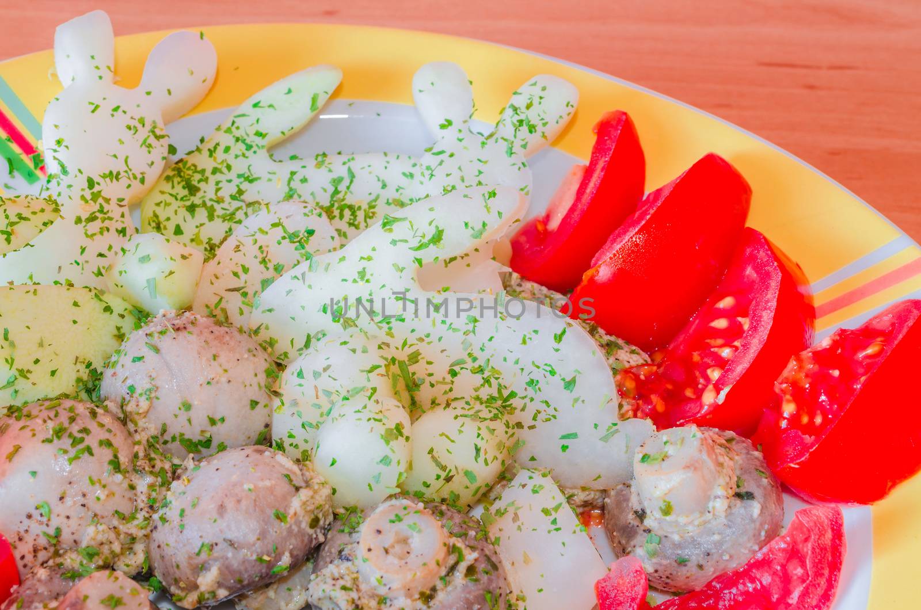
Input: What's the range from the camera to the red tomato wedge near (x=730, y=346)? Round it.
Output: 27 cm
Input: gripper aperture needed for the stuffed mushroom near (x=695, y=507)? Round it.
Output: 3 cm
Input: the white vegetable slice near (x=463, y=336), width
Round it.
Output: 5 cm
Input: Report the depth value at the stuffed mushroom near (x=695, y=507). Round it.
Output: 23 cm
